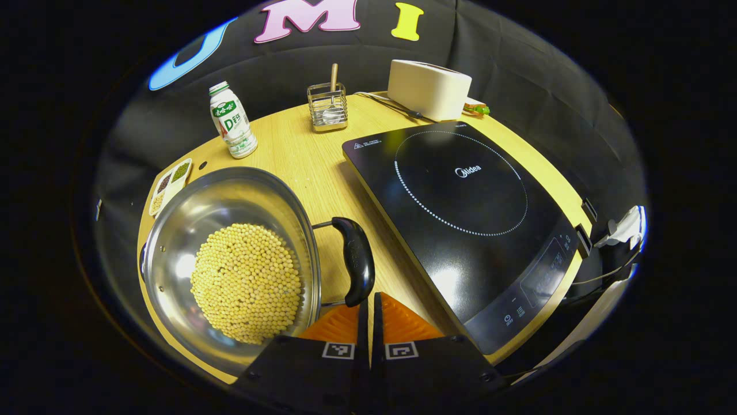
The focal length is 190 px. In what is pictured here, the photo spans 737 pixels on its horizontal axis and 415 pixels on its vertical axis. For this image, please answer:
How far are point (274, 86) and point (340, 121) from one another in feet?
1.132

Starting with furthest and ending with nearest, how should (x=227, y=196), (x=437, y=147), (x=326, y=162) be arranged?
(x=326, y=162) > (x=437, y=147) > (x=227, y=196)

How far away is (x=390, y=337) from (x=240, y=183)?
226 millimetres

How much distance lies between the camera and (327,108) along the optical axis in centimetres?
32.2

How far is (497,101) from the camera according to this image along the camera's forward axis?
0.583 metres

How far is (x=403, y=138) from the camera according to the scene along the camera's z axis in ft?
0.794

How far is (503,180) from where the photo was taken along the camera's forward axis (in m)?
0.203

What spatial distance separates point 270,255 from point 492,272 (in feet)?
0.784

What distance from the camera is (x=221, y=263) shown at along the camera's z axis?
0.573 ft

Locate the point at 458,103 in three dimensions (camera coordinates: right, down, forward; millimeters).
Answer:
(201, -273, 309)

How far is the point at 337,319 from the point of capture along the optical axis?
0.300 ft

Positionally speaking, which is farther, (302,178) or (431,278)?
(302,178)

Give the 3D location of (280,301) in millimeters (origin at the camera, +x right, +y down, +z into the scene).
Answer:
(-94, 109, 160)

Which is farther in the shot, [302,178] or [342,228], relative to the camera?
[302,178]

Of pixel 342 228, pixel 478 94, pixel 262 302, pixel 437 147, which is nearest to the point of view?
pixel 342 228

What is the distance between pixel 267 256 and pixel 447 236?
0.198 meters

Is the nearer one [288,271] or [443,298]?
[443,298]

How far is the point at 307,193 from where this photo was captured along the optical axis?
9.94 inches

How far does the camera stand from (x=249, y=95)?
373 millimetres

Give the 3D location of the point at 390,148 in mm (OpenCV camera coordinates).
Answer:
(30, -94, 229)

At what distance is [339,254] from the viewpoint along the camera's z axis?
7.92 inches

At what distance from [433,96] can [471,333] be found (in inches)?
17.36

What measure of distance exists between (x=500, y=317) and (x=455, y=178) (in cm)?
18.4
